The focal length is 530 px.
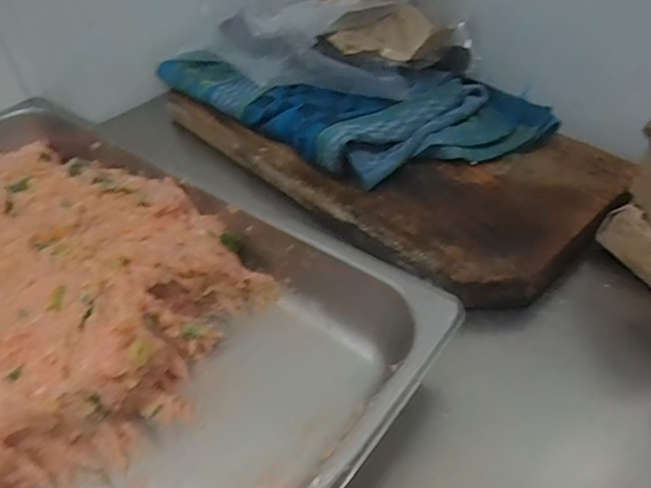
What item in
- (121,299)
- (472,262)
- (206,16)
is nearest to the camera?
(121,299)

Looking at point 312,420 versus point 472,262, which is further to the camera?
point 472,262

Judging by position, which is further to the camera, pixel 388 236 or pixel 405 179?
pixel 405 179

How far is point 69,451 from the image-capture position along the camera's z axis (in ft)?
1.111

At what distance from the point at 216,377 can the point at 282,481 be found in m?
0.090

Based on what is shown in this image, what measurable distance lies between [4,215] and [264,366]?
265 millimetres

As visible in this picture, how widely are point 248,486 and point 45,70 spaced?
1.914ft

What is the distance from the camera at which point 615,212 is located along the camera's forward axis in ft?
1.406

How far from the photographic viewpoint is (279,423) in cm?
35.1

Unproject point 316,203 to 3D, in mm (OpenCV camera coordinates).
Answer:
(-8, -37, 478)

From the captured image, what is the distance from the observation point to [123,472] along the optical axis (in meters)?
0.334

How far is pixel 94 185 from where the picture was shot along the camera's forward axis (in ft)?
1.497

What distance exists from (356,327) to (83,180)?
0.278m

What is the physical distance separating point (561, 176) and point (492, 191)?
0.213 feet

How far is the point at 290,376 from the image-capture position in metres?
0.372

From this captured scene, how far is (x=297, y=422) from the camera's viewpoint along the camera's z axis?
35.0 centimetres

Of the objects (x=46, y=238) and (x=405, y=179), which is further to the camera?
(x=405, y=179)

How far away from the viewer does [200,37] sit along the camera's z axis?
65.3cm

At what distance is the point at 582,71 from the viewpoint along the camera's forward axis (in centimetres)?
56.1

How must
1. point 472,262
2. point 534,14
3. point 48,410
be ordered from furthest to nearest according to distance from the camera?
1. point 534,14
2. point 472,262
3. point 48,410

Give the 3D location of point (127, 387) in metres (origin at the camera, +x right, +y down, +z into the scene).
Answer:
(-0.126, 0.091, 0.333)

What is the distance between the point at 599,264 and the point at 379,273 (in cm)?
21.0

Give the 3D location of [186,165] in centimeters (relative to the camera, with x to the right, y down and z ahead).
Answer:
(-16.7, -9.4, 63.2)
